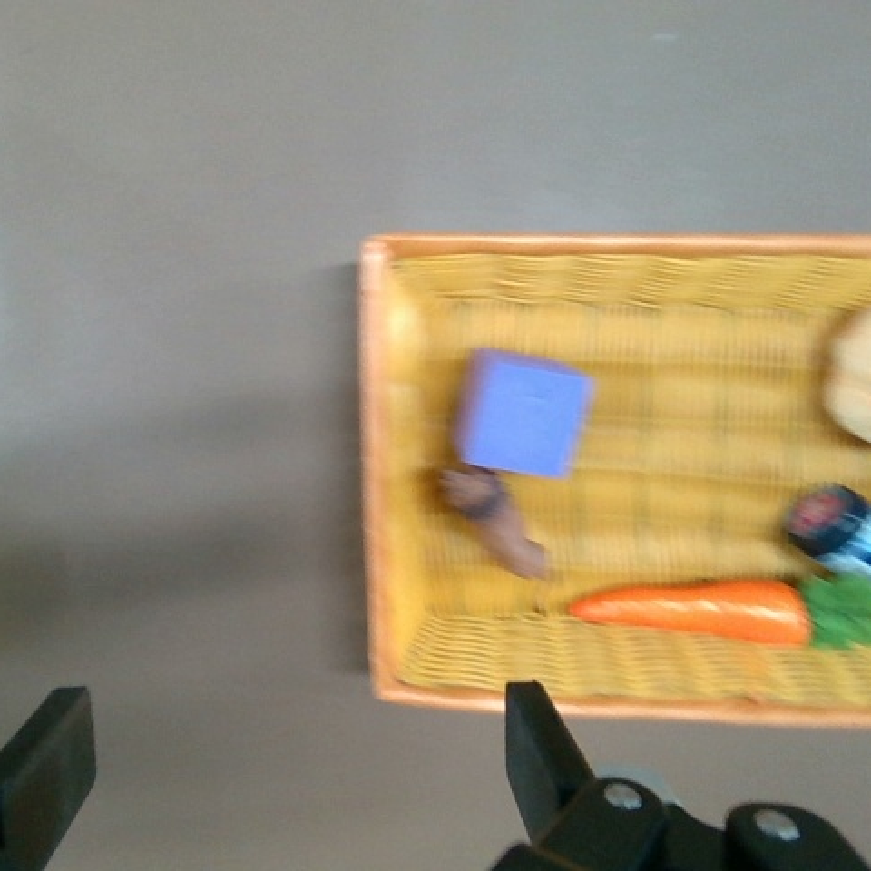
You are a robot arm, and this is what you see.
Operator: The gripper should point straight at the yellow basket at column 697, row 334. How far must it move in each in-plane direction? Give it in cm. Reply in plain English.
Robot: Shift 23.7 cm to the right and 9.3 cm up.
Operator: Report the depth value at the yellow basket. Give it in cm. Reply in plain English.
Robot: Somewhere near 44.8 cm.
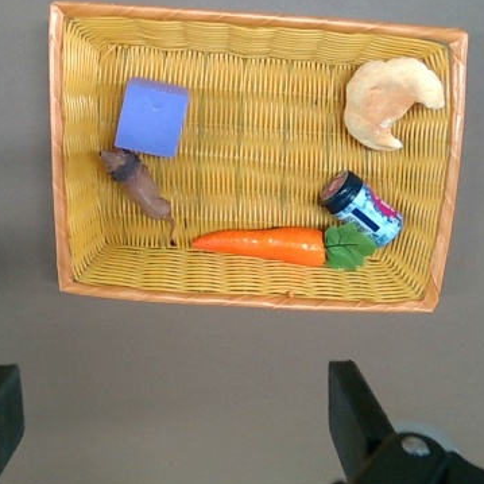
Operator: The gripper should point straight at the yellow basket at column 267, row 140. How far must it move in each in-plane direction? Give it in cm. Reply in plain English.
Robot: Shift 7.4 cm to the right and 5.5 cm up.
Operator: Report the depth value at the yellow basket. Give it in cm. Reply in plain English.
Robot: Somewhere near 56.0 cm.
